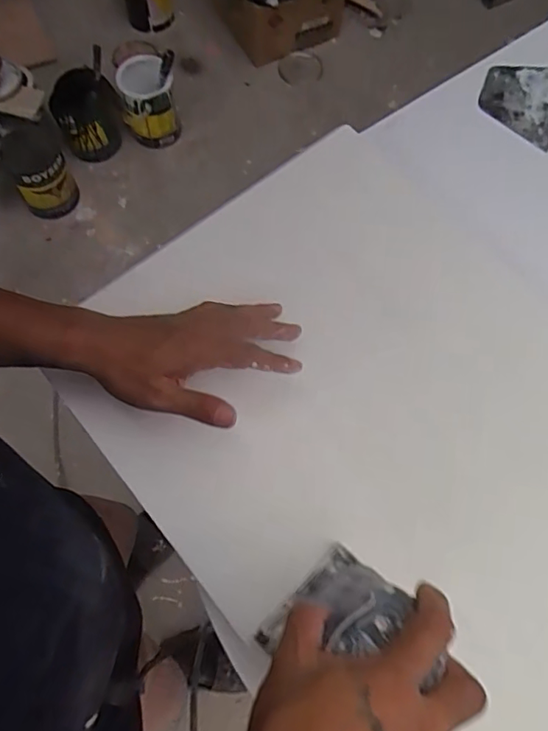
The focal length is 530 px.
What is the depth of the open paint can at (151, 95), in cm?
157.9
